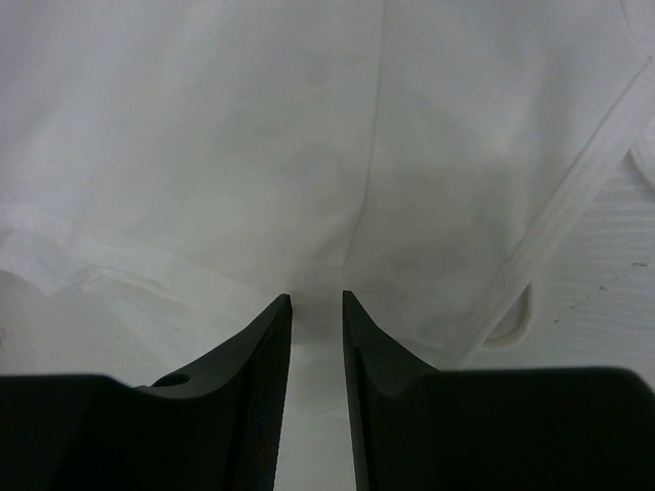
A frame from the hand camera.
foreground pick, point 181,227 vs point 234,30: point 234,30
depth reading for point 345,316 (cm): 13.9
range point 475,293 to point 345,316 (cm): 4.6
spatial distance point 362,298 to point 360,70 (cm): 8.4
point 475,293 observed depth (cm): 13.9
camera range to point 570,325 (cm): 12.7
